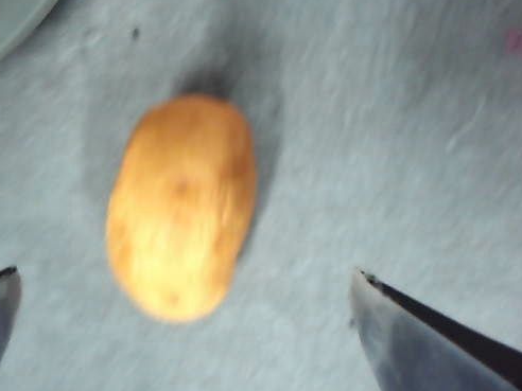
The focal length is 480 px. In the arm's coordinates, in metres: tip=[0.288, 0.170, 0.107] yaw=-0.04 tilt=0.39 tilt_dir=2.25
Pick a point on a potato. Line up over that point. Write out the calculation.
Potato: at (183, 194)
Where the gripper would land: (229, 244)
Error right in the picture ≈ -0.016 m
Error up in the picture ≈ 0.020 m
Picture right, in the arm's axes = (cos(yaw), sin(yaw)) = (cos(-0.04), sin(-0.04)) = (0.999, -0.040)
Picture up, in the arm's axes = (-sin(yaw), cos(yaw)) = (0.040, 0.999)
Move = error right × picture right + error up × picture up = -0.016 × (0.999, -0.040) + 0.020 × (0.040, 0.999) = (-0.015, 0.021) m
Goal = tip + move = (0.288, 0.170) + (-0.015, 0.021) = (0.273, 0.191) m
Length of the move = √((-0.015)² + 0.021²) = 0.026 m
Lined up before the move (within 0.02 m)? 0.026 ≥ 0.02, so no
